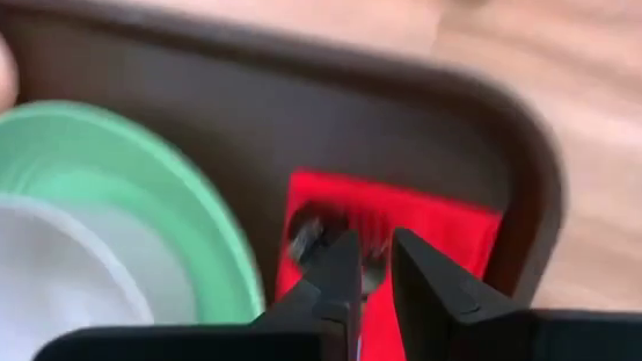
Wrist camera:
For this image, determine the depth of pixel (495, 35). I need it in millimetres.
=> 183 mm.
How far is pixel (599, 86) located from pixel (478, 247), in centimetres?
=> 9.8 cm.
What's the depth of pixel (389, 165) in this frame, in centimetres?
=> 20.8 cm.
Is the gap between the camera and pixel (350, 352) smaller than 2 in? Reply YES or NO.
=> NO.
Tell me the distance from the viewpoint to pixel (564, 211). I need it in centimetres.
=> 19.1 cm.
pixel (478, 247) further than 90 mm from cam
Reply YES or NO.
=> YES.
